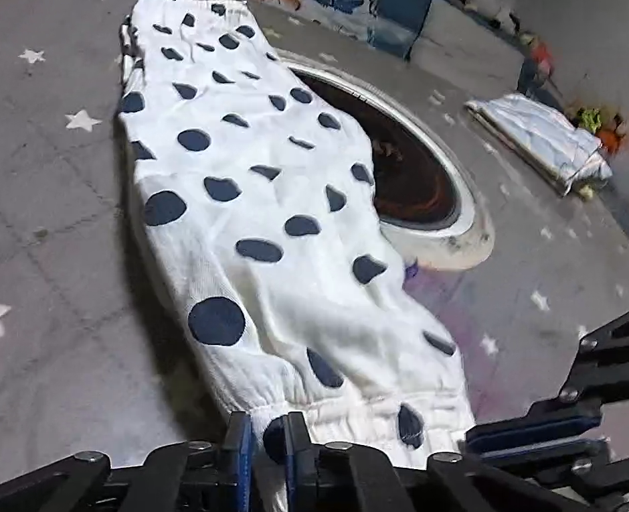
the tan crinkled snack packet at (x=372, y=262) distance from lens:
no tan crinkled snack packet in this image
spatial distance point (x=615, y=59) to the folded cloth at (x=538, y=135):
2.005 meters
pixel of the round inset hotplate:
(x=417, y=181)
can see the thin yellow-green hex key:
false
